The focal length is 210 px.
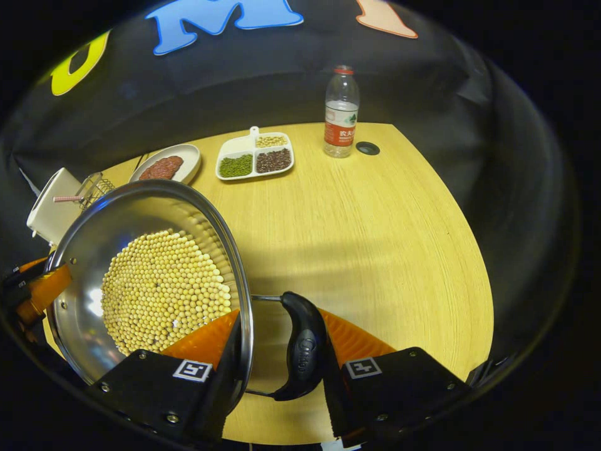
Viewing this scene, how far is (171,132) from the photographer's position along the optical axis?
0.47 metres

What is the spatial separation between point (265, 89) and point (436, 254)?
564 millimetres

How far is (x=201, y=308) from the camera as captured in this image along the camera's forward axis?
150 millimetres

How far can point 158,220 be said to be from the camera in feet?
0.59

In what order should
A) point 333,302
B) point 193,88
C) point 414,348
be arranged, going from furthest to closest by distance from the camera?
point 193,88
point 333,302
point 414,348

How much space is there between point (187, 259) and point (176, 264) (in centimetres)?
1.5

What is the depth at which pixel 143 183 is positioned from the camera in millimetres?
155

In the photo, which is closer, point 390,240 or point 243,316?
point 243,316

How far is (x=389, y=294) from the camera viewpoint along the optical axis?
24.9 centimetres

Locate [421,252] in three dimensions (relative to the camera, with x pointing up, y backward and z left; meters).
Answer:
(-0.048, -0.281, -0.199)

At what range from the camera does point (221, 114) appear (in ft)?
1.49

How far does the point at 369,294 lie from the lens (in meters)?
0.25

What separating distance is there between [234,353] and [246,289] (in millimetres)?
45

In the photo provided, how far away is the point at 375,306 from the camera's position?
0.24m

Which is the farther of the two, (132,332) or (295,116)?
(295,116)

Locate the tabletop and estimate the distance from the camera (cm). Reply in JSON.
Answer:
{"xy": [373, 238], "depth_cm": 29.9}

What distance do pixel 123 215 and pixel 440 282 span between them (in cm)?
45.2

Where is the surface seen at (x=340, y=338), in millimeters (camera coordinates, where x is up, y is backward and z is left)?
(-70, -93, -25)
